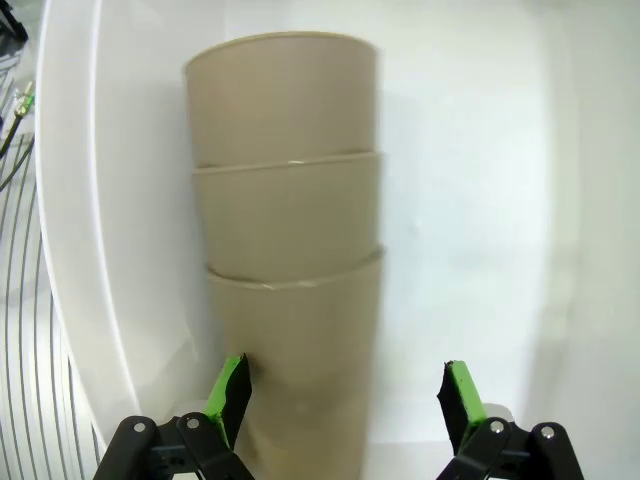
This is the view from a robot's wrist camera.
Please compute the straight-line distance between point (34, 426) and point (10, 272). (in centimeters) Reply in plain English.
Measured in 3D, the distance from point (34, 426) to point (10, 272) is 22.2 centimetres.
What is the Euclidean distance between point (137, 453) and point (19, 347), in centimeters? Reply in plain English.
distance from point (137, 453) to point (19, 347) is roughly 47.9 centimetres
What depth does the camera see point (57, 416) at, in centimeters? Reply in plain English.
Relative to the camera, point (57, 416) sits at a depth of 35.1 centimetres.
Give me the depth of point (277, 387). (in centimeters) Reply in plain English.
Point (277, 387) lies at roughly 14.8 centimetres from the camera.
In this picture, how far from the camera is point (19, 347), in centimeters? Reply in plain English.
The scene depth at point (19, 347) is 36.2 centimetres.
